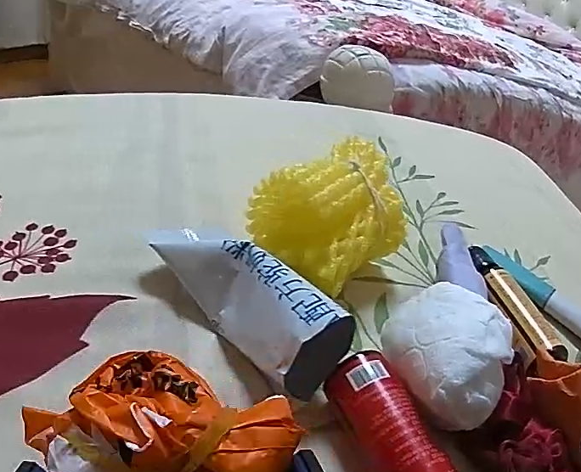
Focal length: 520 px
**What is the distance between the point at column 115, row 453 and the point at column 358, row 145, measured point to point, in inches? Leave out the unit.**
6.7

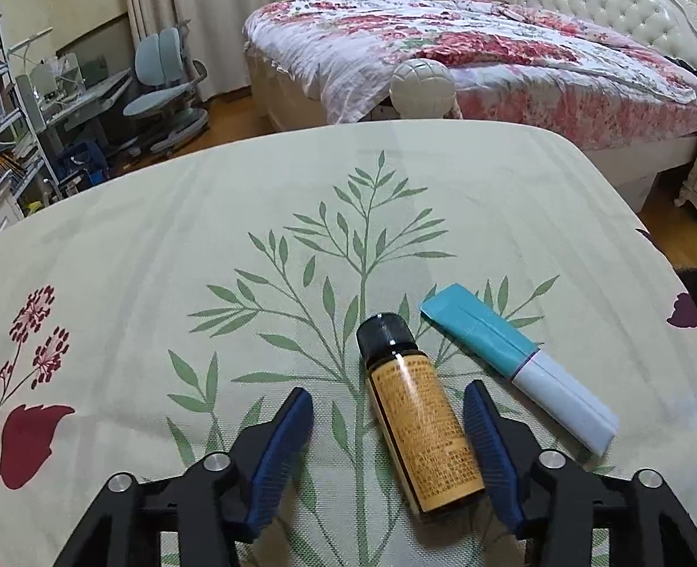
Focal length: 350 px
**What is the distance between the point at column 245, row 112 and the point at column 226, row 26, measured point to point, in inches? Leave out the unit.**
29.9

